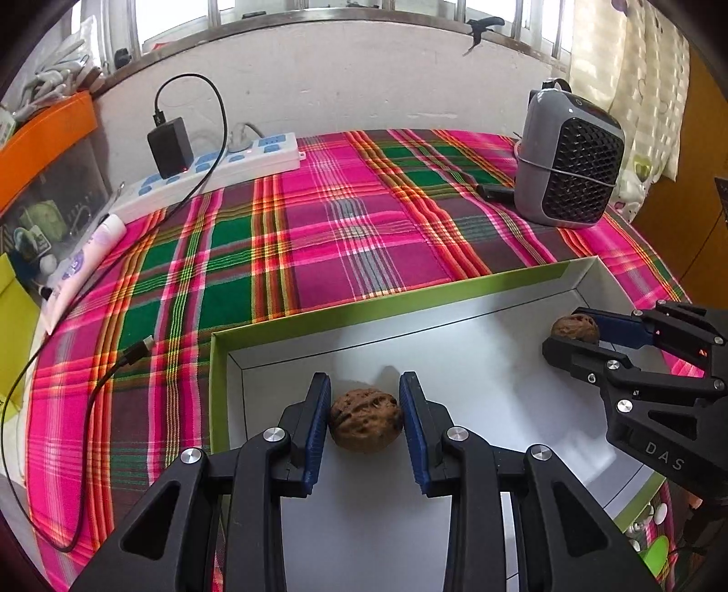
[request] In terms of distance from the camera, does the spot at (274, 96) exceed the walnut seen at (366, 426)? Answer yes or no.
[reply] Yes
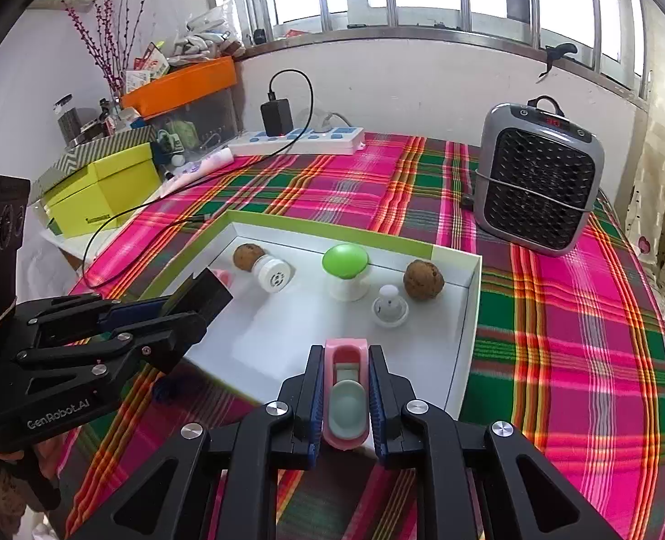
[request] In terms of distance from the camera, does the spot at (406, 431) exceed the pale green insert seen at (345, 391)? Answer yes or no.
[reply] No
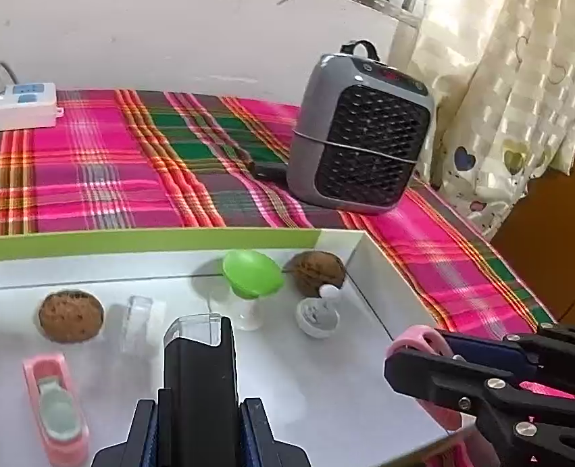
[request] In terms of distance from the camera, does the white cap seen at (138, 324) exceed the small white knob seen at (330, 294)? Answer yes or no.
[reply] No
